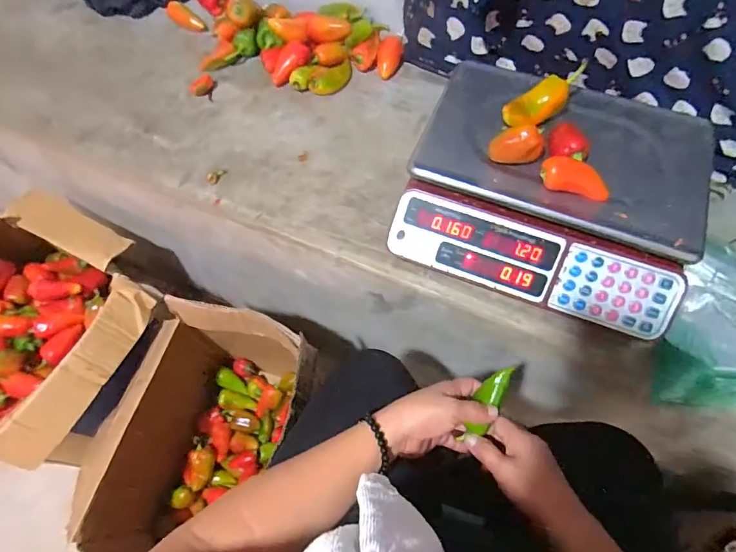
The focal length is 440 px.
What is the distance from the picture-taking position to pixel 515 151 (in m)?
0.524

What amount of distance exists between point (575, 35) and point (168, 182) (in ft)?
2.115

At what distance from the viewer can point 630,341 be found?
1.818ft

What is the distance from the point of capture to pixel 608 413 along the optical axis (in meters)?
0.659

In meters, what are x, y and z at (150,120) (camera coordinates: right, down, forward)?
(-0.365, -0.260, 0.746)

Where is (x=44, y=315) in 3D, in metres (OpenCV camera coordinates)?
(-0.549, 0.066, 0.753)

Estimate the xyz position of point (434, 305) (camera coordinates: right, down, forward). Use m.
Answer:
(0.092, 0.041, 0.619)

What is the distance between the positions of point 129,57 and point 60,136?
246 mm

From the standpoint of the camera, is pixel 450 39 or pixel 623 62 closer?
pixel 623 62

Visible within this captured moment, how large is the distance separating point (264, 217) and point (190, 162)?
16.1cm

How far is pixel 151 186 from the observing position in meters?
0.706

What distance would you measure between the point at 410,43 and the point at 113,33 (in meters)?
0.588

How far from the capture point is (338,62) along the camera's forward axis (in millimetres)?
775

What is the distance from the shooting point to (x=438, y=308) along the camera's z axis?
626 millimetres

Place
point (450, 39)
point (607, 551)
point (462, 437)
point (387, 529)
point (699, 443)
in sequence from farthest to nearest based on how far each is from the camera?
point (450, 39), point (699, 443), point (462, 437), point (607, 551), point (387, 529)

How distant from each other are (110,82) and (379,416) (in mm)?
784

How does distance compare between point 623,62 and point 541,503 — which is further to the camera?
point 623,62

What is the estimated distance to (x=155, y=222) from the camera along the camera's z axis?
0.840 m

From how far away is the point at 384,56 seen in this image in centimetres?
76.7

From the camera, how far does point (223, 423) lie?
92.9 centimetres

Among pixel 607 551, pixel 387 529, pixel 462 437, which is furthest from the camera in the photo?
pixel 462 437

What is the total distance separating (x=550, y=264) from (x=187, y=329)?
591mm

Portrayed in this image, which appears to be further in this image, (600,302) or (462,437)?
(600,302)
